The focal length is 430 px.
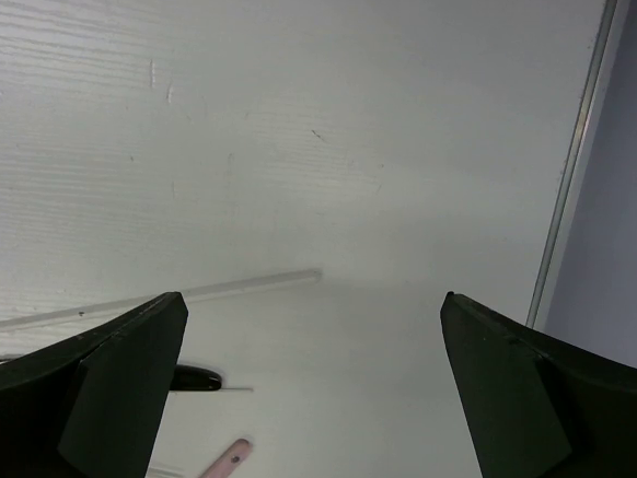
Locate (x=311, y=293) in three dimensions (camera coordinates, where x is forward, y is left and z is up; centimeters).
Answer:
(28.4, 0.5, -3.6)

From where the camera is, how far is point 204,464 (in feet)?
0.972

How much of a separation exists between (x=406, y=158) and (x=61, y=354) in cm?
23.1

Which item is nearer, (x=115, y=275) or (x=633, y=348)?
(x=115, y=275)

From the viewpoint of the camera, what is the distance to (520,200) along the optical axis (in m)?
0.300

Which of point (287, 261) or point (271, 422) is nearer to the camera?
point (287, 261)

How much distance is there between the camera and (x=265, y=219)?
0.876ft

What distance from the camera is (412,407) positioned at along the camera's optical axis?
320mm

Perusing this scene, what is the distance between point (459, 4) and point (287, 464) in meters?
0.328

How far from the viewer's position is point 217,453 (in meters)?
0.296

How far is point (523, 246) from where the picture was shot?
0.309m

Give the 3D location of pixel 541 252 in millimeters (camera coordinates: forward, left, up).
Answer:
(313, -161, -10)

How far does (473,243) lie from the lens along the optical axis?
300 millimetres

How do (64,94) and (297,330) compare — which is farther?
(297,330)

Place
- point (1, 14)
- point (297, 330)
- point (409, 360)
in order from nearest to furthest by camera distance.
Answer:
point (1, 14) < point (297, 330) < point (409, 360)

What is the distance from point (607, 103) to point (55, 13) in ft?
1.164

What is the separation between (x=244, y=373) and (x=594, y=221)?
0.918 feet

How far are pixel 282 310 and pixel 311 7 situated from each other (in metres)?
0.184

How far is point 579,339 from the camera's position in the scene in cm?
33.2

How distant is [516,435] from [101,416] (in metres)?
0.091

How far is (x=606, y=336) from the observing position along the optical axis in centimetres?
31.2

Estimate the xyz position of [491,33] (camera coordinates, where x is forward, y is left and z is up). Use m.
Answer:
(0.270, -0.108, 0.128)

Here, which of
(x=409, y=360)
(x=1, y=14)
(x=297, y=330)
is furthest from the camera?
(x=409, y=360)
